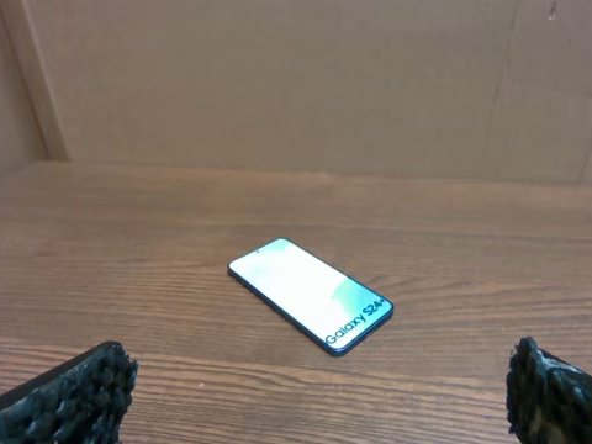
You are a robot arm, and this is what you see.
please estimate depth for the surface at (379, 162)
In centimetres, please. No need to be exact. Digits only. 61
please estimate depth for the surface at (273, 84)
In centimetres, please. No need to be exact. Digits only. 58
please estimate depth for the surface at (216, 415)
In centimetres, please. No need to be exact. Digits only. 27
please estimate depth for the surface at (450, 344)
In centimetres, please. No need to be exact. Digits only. 31
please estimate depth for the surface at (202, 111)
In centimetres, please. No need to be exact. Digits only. 62
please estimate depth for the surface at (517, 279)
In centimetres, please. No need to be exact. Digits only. 38
